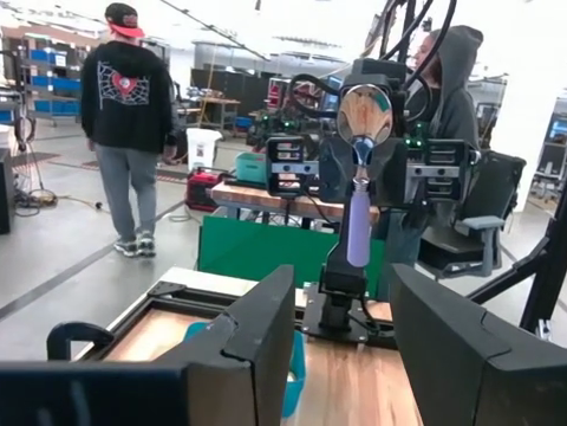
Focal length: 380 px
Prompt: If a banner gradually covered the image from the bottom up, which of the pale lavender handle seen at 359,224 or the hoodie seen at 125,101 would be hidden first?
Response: the pale lavender handle

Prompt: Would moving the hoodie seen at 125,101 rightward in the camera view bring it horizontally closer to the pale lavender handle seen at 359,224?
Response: yes

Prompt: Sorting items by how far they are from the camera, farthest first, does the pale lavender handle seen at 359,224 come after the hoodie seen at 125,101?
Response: yes

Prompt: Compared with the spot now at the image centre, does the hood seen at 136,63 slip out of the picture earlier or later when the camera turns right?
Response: earlier

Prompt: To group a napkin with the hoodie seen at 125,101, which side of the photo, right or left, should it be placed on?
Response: left

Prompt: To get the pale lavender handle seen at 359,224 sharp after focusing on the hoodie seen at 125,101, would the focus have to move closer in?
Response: yes

